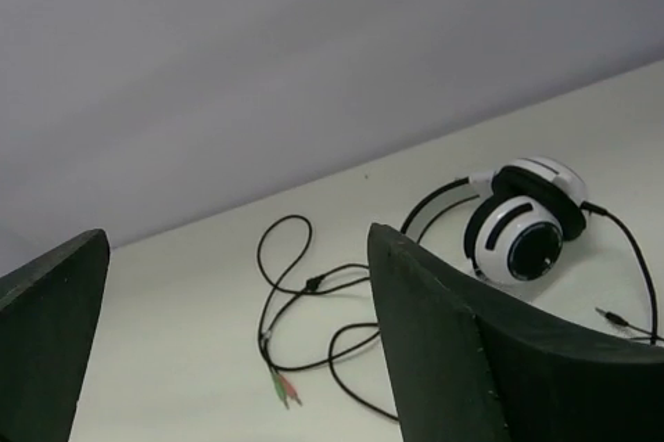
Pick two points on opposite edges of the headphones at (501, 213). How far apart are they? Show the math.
True size: about 13.0 cm
Edges: (472, 264), (535, 156)
Apparent size = sqrt((535 - 472)^2 + (264 - 156)^2) = 125 px
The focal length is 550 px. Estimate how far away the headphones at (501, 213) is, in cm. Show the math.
Distance from the camera = focal length * true size / apparent size = 550 * 13.0 / 125 = 57.2 cm
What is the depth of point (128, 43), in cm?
72.8
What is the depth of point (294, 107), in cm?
77.8
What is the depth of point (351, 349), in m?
0.65
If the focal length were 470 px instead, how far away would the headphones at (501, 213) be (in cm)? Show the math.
Distance from the camera = focal length * true size / apparent size = 470 * 13.0 / 125 = 48.9 cm
